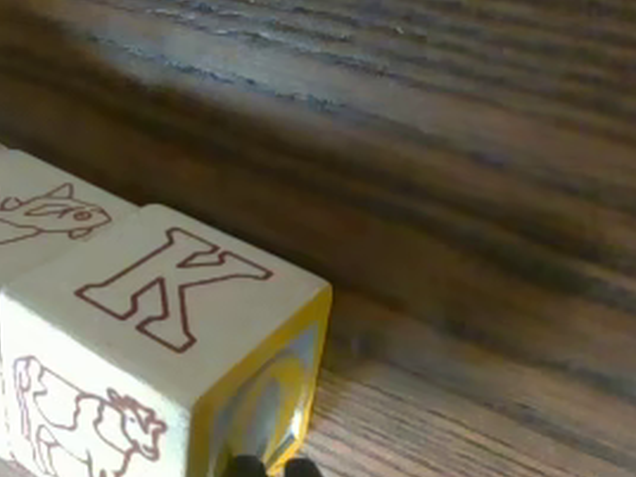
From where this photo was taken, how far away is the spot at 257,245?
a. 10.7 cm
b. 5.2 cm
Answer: a
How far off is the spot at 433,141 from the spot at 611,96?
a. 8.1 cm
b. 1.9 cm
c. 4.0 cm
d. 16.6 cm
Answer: b
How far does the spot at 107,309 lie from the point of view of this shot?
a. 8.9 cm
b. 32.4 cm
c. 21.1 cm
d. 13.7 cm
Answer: a
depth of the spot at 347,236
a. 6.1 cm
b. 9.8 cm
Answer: b
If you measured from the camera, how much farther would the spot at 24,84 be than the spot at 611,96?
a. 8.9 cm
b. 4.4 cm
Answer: b
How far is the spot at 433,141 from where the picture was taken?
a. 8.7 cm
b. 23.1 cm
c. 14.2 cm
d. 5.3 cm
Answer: a
